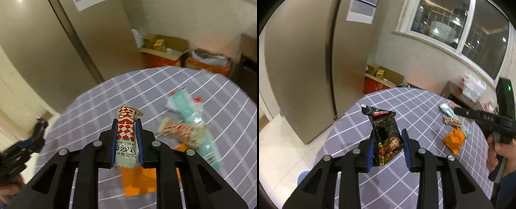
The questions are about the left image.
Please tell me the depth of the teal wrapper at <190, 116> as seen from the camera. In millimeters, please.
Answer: 160 mm
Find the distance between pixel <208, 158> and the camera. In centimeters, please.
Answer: 11.9 cm
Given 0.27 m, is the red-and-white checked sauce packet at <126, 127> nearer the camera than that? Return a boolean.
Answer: true
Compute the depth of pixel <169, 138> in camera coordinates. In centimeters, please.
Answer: 16.8 cm
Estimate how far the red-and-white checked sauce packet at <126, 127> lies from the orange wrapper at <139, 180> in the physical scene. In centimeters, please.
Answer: 9.3 cm
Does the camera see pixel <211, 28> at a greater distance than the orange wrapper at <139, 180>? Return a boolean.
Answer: true
